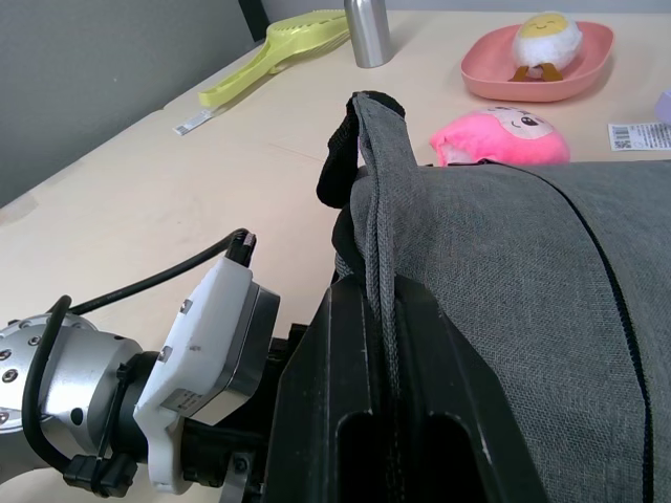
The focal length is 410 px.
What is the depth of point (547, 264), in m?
0.121
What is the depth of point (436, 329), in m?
0.070
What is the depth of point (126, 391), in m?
0.178
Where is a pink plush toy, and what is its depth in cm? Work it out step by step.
Position in the image: (502, 135)
Edges: (431, 137), (560, 134)
Apparent size = √((560 − 431)² + (137 − 134)²) = 129 px
Actual size ≈ 10.0 cm
Distance = focal length × actual size / apparent size = 410 × 10.0 / 129 = 31.8 cm
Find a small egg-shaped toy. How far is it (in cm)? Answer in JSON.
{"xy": [545, 39], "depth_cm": 43.1}
